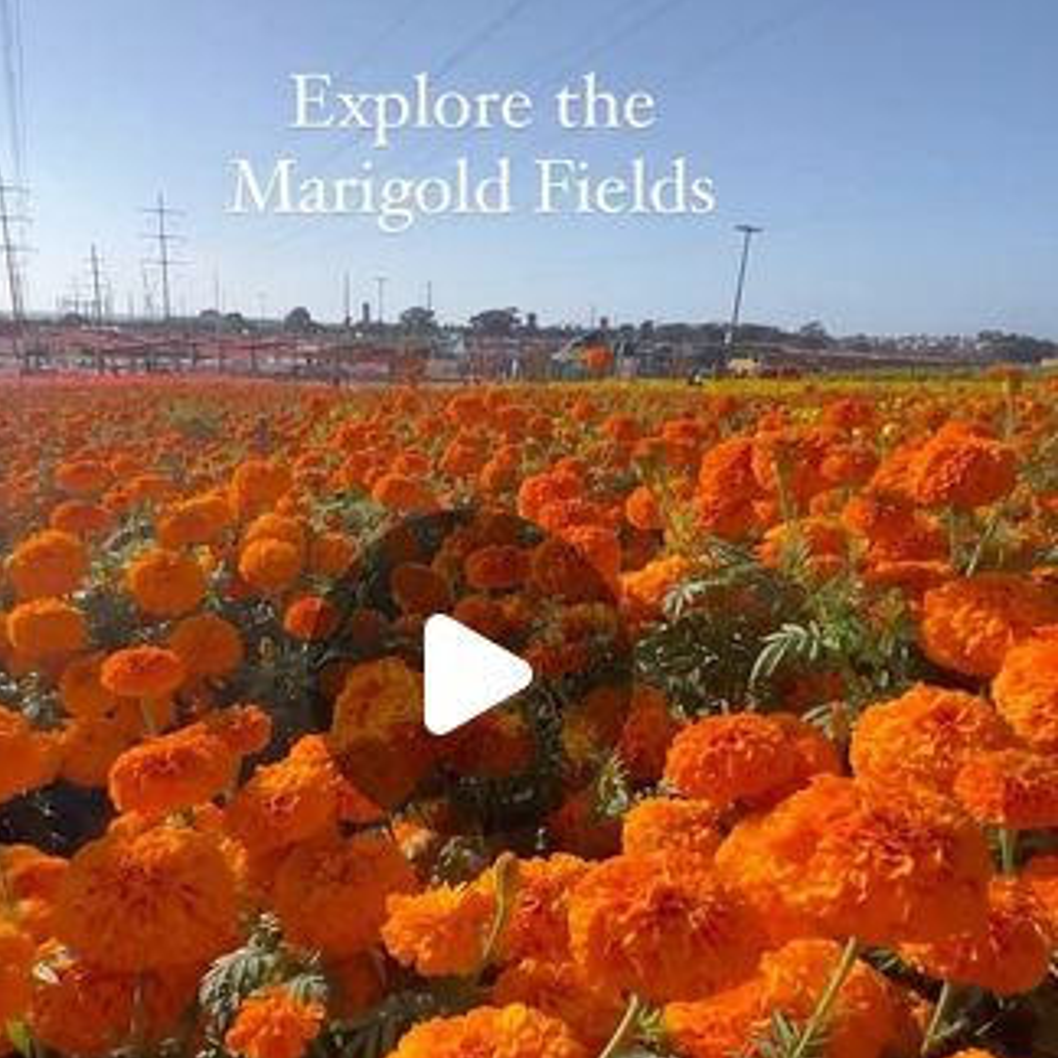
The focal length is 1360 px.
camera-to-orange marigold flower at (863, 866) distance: 0.42 m
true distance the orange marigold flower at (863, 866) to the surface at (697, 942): 0.06 m
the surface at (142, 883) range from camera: 0.50 m
